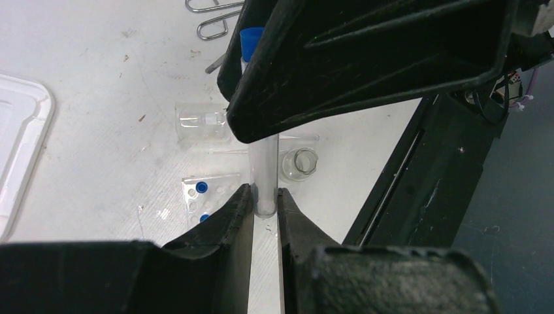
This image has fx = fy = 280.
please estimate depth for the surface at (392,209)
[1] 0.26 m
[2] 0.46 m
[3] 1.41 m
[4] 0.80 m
2
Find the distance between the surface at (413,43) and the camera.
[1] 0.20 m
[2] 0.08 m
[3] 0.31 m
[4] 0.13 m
2
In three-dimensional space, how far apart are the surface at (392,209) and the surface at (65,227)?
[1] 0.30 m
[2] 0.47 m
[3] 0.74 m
2
